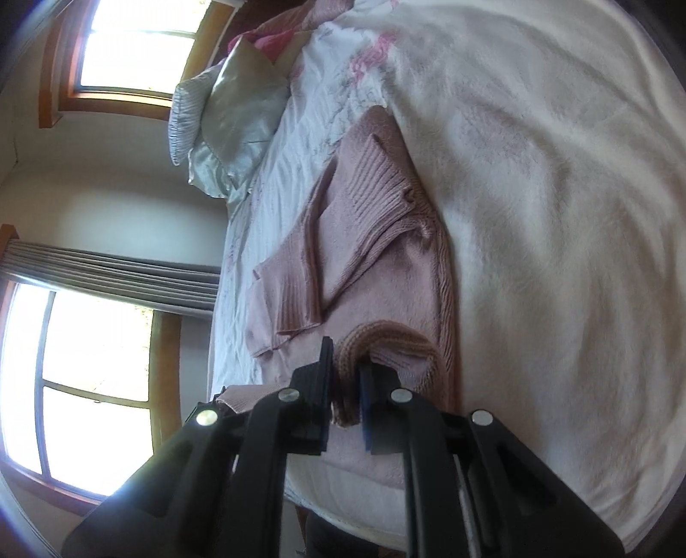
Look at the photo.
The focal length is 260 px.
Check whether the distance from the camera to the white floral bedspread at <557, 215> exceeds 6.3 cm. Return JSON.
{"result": true}

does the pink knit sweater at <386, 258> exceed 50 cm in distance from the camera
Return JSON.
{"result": false}

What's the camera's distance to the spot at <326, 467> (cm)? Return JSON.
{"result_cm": 25.5}

